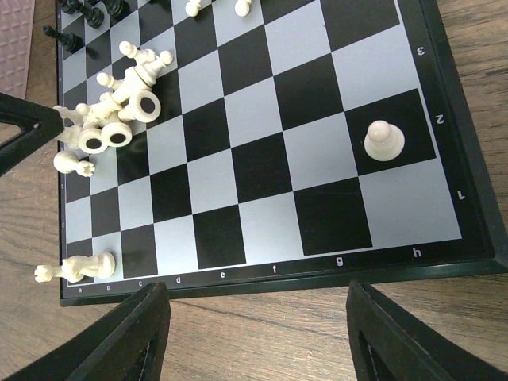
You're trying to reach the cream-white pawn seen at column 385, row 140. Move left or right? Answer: My answer: right.
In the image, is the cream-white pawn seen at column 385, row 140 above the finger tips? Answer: Yes.
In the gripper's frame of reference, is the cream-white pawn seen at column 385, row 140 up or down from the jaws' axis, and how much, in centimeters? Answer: It's 3.9 centimeters up.
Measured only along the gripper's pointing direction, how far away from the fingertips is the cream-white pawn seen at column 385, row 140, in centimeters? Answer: The cream-white pawn seen at column 385, row 140 is 4.3 centimeters ahead.
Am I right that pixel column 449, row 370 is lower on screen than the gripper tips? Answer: Yes.
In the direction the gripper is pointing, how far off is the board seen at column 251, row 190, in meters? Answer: 0.077 meters forward.
